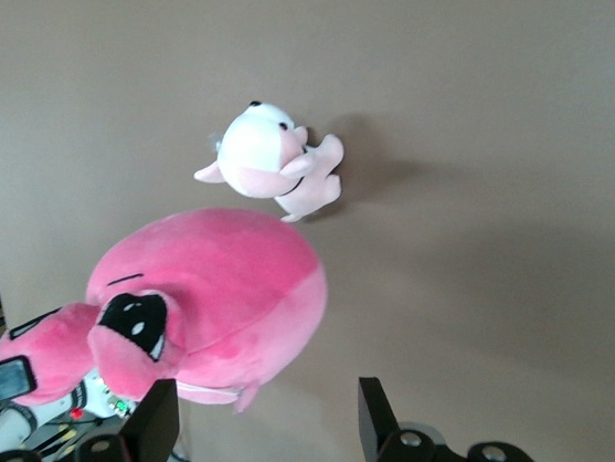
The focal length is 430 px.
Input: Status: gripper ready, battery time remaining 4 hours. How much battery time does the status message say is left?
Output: 4 hours
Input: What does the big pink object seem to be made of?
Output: It seems to be made of soft, plush fabric.
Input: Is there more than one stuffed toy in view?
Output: Yes, there are two stuffed toys in view.
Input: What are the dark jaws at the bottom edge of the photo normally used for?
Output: Gripping and picking up objects.
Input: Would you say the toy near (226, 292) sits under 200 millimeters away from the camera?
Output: nope
